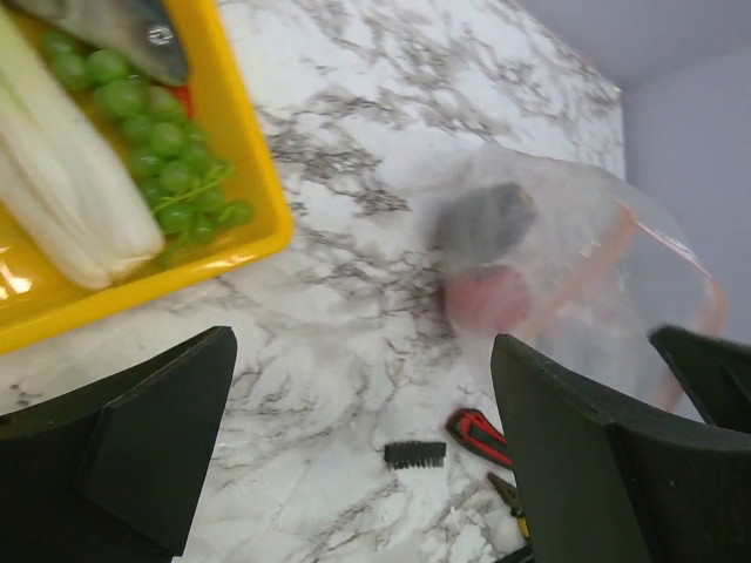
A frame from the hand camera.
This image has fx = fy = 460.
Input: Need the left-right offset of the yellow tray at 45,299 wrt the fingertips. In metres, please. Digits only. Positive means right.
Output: -0.182
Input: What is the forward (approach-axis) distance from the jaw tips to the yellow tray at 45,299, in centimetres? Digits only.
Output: 7.8
